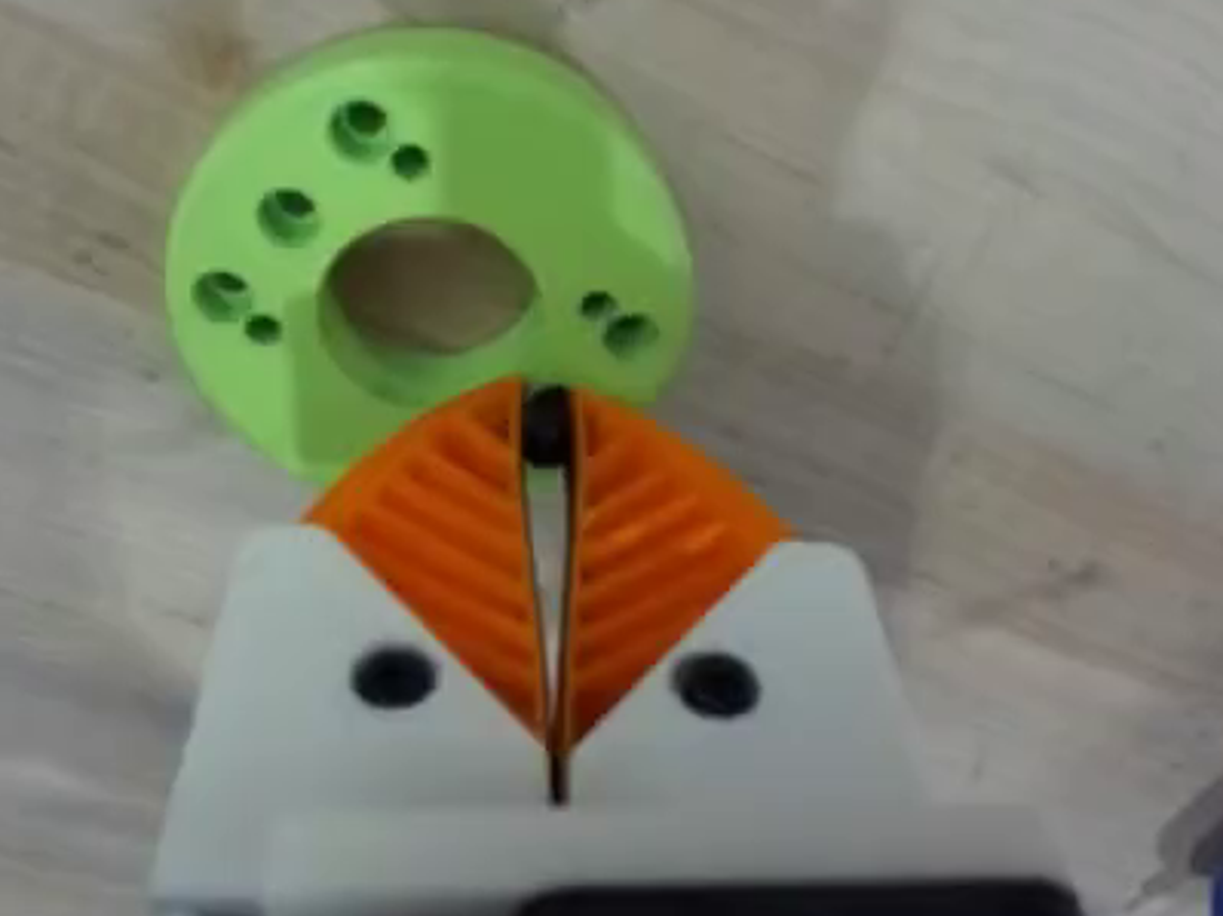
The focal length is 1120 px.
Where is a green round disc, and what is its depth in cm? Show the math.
Location: (424, 121)
Opposite edges: (170, 301), (660, 178)
Span in the image = sqrt((660 - 170)^2 + (301 - 178)^2) = 505 px
Actual span ≈ 8.2 cm
Distance = focal length * actual span / span in the image = 1120 * 8.2 / 505 = 18.2 cm
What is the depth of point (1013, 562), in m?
0.25
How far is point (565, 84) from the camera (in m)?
0.17
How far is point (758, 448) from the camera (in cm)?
23.0
